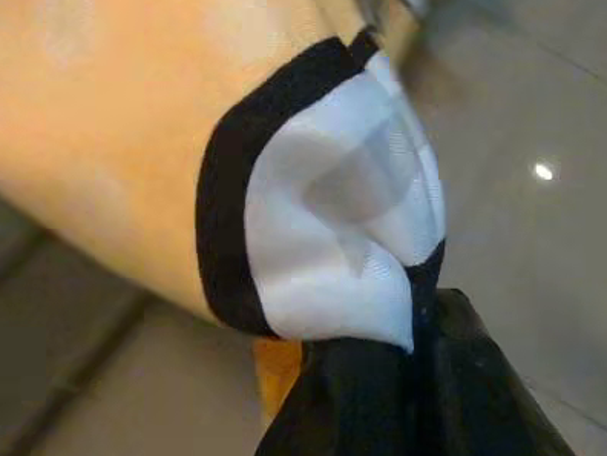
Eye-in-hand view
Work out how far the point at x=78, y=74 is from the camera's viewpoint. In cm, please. 8.8
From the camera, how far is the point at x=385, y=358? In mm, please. 71
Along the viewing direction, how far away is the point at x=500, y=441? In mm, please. 62
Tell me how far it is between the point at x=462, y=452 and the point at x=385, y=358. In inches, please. 0.5
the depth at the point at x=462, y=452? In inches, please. 2.4
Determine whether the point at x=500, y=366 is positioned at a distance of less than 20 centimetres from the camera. Yep.
